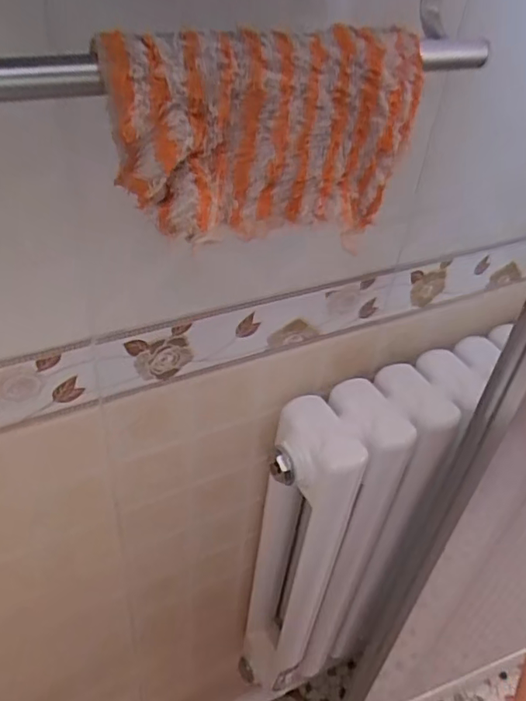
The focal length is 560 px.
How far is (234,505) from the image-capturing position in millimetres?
671

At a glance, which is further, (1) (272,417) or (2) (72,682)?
(2) (72,682)

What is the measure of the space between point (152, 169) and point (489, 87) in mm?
393

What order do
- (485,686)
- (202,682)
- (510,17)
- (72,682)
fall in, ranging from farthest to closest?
1. (485,686)
2. (202,682)
3. (72,682)
4. (510,17)

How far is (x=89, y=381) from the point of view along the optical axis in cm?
44.9

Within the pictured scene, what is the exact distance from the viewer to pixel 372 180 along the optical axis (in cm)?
31.5

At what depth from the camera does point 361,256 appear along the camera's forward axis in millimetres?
514

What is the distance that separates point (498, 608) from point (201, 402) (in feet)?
3.248

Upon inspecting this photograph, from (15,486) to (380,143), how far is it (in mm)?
397

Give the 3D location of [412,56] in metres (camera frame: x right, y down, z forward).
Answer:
(0.075, -0.148, 0.279)

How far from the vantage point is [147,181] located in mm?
251

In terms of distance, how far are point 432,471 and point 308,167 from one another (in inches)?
16.77

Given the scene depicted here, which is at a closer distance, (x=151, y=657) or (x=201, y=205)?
(x=201, y=205)

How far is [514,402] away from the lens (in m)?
0.493

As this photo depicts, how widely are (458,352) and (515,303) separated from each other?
127mm

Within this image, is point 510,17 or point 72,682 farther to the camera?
point 72,682

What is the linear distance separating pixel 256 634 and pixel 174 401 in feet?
1.750

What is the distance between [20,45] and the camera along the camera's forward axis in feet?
1.024

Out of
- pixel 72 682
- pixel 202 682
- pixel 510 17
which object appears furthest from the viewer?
pixel 202 682

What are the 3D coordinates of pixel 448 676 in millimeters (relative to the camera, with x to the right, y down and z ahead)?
(387, 680, 1162)

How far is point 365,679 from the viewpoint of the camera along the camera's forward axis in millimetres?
805

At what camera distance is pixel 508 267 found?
662mm

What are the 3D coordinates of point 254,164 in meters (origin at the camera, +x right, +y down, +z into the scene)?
(-0.004, -0.093, 0.276)
